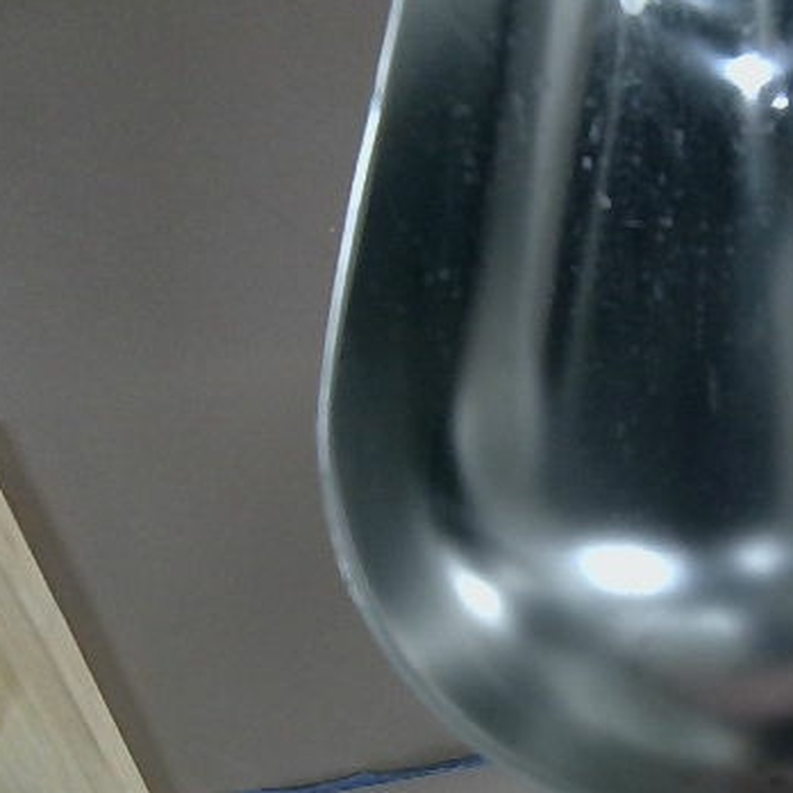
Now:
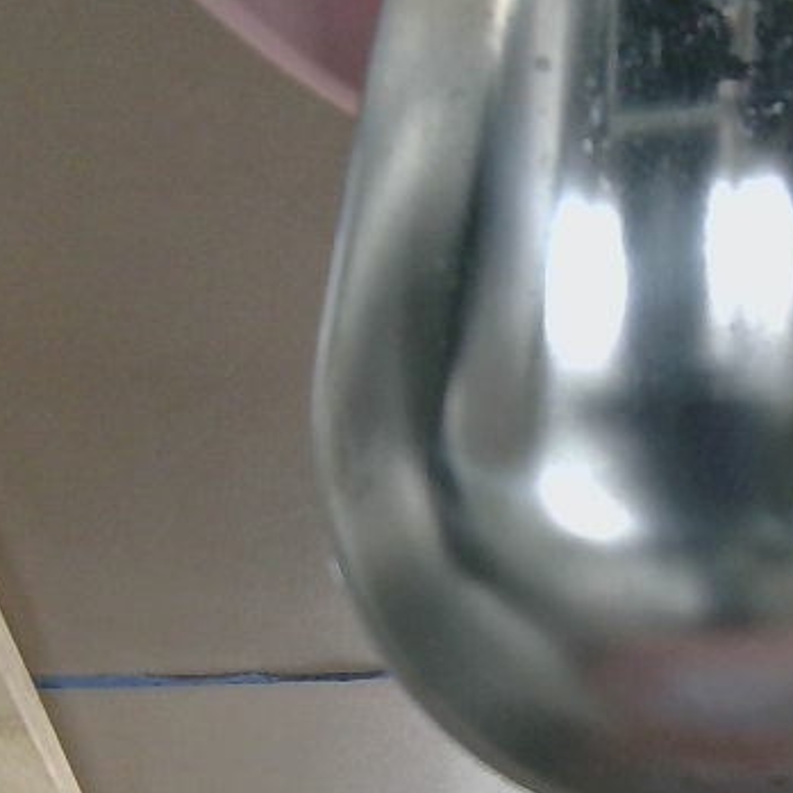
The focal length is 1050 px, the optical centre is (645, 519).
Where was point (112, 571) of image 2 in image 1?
[207, 662]
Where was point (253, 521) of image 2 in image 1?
[322, 579]
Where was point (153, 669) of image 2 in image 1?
[267, 781]
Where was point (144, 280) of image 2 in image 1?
[175, 326]
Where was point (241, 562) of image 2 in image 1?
[323, 631]
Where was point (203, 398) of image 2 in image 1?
[249, 444]
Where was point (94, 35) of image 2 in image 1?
[92, 94]
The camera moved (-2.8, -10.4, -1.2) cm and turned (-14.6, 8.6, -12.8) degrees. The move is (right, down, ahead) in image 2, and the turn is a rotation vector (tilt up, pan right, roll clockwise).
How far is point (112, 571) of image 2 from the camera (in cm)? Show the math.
Same point in image 1: (207, 662)
Lens distortion: small
Corrected for the turn = (207, 662) rotated by (14.6, -8.6, 12.8) degrees = (11, 266)
Disparity in y = 266 - 571 = -305 px
Pixels from centre = 266 - 519 = -253 px
Depth = (focal length * move down - pixels from centre * move ahead) / disparity = (1050 * (-10.4) - (-253) * (-1.2)) / (-305) = (-10920 - 303.6) / (-305) = -11223.6 / (-305) = 36.8 cm
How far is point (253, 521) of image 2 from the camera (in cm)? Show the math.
Same point in image 1: (322, 579)
Lens distortion: small
Corrected for the turn = (322, 579) rotated by (14.6, -8.6, 12.8) degrees = (154, 206)
Disparity in y = 206 - 521 = -315 px
Pixels from centre = 206 - 519 = -313 px
Depth = (focal length * move down - pixels from centre * move ahead) / disparity = (1050 * (-10.4) - (-313) * (-1.2)) / (-315) = (-10920 - 375.6) / (-315) = -11295.6 / (-315) = 35.9 cm
